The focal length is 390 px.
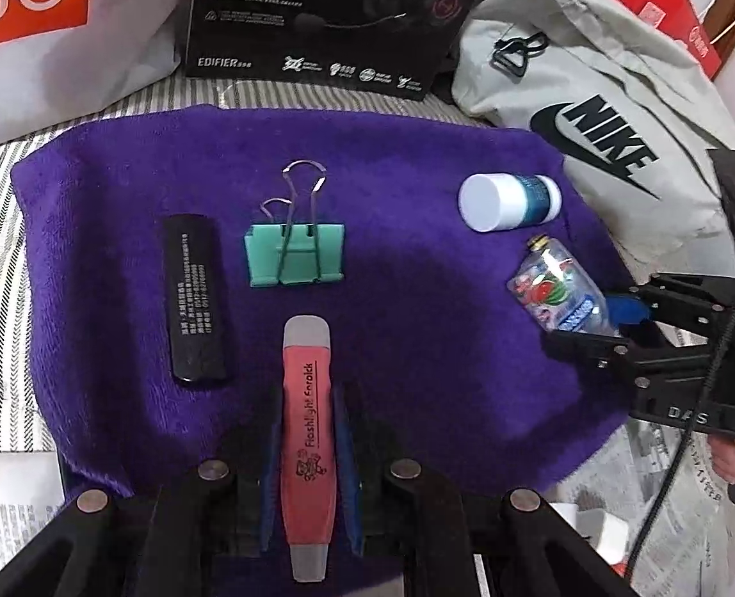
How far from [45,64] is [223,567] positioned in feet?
0.798

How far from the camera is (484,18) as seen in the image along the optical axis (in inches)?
10.84

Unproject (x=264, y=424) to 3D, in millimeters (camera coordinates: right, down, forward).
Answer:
(-25, 31, 91)

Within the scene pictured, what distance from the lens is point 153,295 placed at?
0.145 metres

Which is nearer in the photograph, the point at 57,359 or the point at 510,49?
the point at 57,359

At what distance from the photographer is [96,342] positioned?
113mm

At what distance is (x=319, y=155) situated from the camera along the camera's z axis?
0.209m

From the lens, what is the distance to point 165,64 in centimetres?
21.3

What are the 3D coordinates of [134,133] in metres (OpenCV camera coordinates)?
(-0.108, -0.080, 0.150)

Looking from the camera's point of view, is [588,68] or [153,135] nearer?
[153,135]

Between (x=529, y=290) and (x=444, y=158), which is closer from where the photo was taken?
(x=529, y=290)

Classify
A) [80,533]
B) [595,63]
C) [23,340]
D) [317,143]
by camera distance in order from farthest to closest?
[595,63] > [317,143] > [23,340] > [80,533]

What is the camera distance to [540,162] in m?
0.281

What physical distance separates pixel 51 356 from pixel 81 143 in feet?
0.343

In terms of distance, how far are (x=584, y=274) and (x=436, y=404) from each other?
0.119 metres

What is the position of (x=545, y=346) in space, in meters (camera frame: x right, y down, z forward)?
(0.107, 0.028, 0.217)

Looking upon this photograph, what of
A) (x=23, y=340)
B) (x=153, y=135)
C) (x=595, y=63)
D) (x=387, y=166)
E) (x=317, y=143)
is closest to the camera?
(x=23, y=340)

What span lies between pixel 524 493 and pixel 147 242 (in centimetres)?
16.7

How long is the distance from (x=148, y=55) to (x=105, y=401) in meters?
0.223

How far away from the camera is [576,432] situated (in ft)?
0.621

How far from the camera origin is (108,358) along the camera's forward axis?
0.117 m

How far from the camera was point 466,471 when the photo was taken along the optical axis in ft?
0.525

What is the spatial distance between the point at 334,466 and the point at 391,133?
19.1cm
